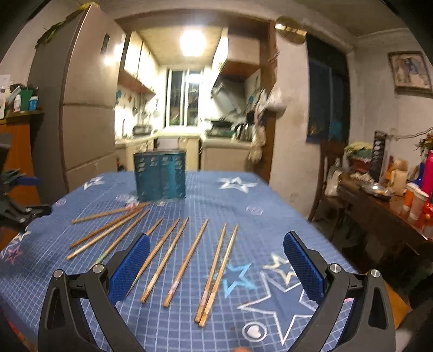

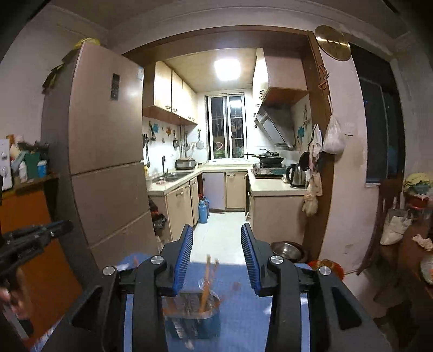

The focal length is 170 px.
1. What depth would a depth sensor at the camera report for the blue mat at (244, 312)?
363 mm
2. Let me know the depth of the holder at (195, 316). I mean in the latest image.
239 mm
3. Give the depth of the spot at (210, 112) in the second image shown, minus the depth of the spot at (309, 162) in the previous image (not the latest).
1721 mm
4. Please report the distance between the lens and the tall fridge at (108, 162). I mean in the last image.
741 mm
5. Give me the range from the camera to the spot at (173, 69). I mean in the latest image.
1876 mm
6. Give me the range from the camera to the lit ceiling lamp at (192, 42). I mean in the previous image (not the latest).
1857 mm
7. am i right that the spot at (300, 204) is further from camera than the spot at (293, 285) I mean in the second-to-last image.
yes
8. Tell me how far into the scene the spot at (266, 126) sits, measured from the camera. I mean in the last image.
2273 mm
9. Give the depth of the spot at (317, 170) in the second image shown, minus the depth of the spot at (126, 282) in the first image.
1017 mm
